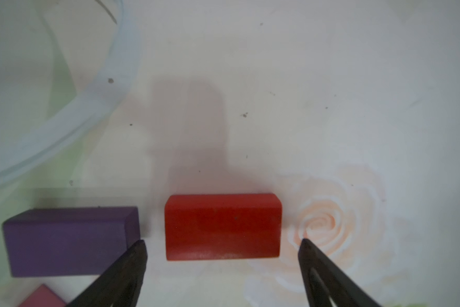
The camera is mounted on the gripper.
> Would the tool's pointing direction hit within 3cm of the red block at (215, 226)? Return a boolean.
True
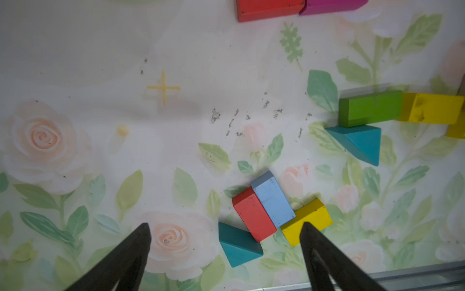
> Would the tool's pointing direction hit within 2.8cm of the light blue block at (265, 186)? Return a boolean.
False
